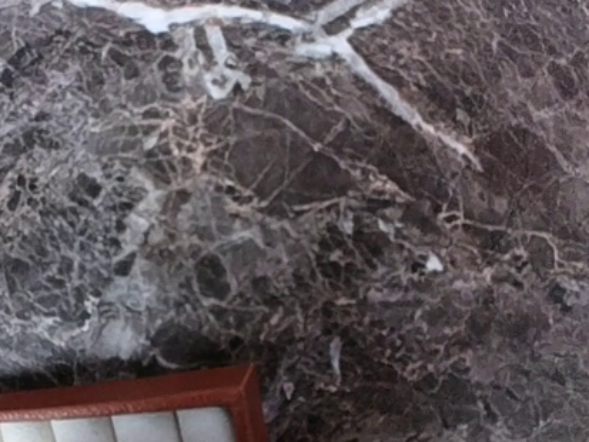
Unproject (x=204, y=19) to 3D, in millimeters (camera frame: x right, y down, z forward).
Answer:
(-22, -52, 118)

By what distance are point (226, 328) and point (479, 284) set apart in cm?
6.2

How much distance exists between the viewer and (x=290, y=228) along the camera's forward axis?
11.3cm

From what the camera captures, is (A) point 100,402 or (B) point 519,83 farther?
(B) point 519,83

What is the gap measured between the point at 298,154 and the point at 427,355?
0.184 ft

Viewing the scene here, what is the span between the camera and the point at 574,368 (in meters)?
0.11

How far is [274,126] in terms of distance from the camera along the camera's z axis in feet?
0.38

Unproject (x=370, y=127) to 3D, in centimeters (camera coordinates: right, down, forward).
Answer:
(1.8, -2.2, 11.5)

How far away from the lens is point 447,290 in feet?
0.37

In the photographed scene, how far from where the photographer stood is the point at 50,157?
4.54 inches

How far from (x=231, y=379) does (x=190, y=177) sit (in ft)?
0.16

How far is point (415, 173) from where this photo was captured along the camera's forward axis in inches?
4.48

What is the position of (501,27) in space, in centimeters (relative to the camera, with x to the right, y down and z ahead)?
(5.6, -5.1, 11.7)

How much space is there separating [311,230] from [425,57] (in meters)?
0.05

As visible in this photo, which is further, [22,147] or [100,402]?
[22,147]

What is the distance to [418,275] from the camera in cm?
11.2

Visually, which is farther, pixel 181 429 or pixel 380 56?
pixel 380 56

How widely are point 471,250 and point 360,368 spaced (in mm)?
38

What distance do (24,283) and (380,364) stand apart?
92 mm

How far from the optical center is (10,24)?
11.9 cm

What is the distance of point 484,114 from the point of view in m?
0.12
